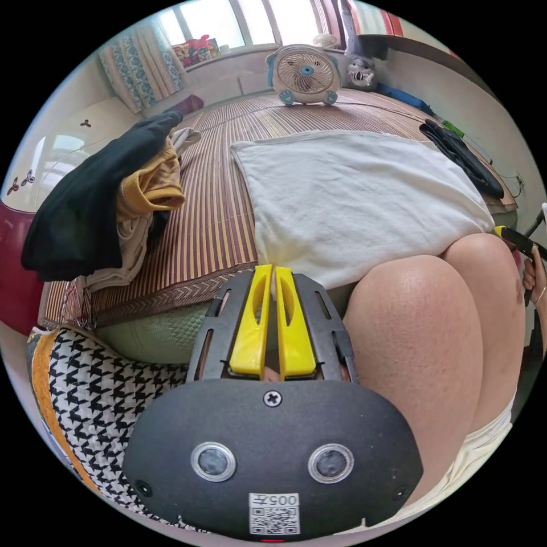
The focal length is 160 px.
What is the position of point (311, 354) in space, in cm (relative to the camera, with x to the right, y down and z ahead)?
(1.7, 3.5, 6.8)

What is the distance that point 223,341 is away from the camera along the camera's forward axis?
70mm

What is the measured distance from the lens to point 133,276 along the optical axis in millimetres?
188

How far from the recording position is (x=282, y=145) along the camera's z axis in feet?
0.870

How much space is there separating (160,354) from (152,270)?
14.0cm

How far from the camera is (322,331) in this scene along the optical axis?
0.077m

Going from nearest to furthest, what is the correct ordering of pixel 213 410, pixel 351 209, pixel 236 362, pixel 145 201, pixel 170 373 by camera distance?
pixel 213 410 → pixel 236 362 → pixel 145 201 → pixel 351 209 → pixel 170 373

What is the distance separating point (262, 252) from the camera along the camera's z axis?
0.585 ft

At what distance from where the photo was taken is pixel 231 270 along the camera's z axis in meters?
0.192

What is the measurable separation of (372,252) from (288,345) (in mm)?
155

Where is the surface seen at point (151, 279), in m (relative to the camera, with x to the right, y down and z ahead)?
(-0.201, 0.003, 0.215)

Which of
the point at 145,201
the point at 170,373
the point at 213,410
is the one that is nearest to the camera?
the point at 213,410

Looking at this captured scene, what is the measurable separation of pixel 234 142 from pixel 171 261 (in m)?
0.338

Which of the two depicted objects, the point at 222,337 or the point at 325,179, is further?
the point at 325,179

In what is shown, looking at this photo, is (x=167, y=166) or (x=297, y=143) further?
(x=297, y=143)

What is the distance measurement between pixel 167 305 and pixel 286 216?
0.202 metres

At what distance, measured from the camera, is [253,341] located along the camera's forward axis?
0.073m

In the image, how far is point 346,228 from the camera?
180 millimetres

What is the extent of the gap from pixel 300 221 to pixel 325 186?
0.086 metres

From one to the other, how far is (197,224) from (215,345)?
0.728 ft

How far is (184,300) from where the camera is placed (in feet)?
0.627

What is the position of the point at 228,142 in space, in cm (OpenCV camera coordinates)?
(-12.2, -34.9, 31.9)

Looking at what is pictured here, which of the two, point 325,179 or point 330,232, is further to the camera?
point 325,179
